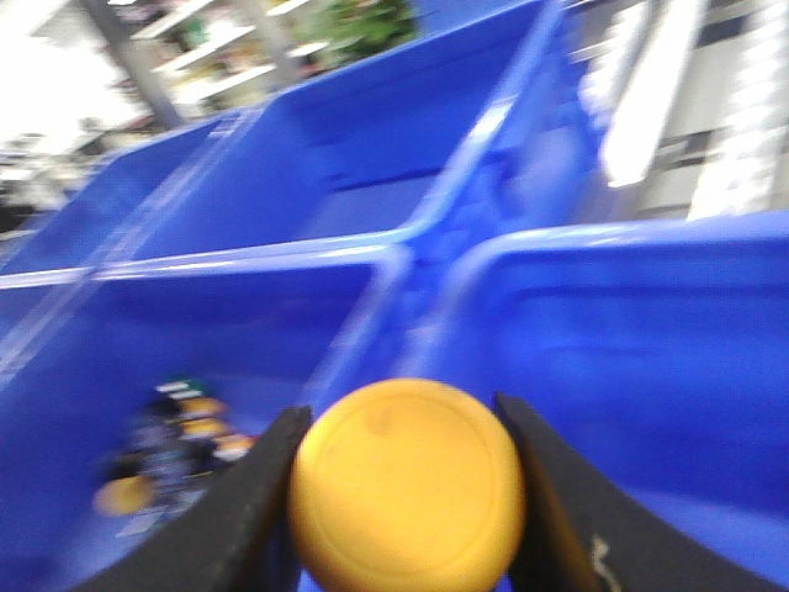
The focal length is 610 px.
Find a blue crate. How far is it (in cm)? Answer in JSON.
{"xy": [363, 157], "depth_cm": 79.5}
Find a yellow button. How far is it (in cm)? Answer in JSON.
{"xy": [409, 490], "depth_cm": 9.2}
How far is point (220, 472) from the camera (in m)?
0.514
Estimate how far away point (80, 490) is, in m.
0.608
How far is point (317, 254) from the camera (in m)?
0.422
